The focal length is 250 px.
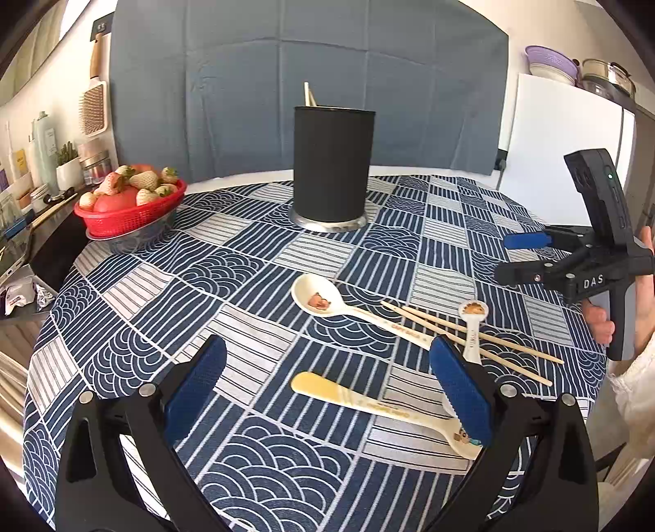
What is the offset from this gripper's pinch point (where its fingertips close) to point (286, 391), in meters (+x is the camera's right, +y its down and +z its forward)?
(-0.027, 0.051, 0.024)

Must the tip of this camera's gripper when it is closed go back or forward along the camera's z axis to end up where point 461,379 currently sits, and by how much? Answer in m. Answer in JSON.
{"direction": "back", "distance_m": 0.053}

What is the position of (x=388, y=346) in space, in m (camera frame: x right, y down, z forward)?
(0.049, 0.064, 0.189)

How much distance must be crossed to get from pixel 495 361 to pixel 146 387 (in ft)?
0.79

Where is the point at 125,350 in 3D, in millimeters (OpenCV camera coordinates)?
(-175, 73, 157)

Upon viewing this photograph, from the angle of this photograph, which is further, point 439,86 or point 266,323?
point 439,86

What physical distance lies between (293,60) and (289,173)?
0.871 ft

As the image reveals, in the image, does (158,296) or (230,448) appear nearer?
(230,448)

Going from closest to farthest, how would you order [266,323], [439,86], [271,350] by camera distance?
[271,350], [266,323], [439,86]

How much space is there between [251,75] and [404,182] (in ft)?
1.37

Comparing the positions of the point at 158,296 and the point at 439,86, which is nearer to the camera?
the point at 158,296

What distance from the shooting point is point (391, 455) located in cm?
11.9

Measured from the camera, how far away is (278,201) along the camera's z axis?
41.1 centimetres

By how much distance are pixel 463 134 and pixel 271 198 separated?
654 millimetres

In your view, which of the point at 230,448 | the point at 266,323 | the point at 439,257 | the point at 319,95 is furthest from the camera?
the point at 319,95

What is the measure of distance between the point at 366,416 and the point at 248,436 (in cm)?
7.7

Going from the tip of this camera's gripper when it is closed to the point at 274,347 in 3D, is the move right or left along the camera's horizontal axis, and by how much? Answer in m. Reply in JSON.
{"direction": "left", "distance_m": 0.039}

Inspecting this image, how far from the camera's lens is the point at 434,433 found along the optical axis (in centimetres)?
12.8

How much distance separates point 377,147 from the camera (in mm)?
591

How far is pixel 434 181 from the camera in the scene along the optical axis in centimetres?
57.8

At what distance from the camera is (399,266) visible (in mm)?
280

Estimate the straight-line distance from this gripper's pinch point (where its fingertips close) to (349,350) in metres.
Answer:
0.06

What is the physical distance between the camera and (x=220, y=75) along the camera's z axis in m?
0.37

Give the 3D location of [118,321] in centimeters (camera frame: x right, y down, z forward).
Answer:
(-20.4, 5.4, 18.0)

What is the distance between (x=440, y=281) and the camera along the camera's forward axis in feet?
0.85

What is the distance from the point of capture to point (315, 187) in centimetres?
30.8
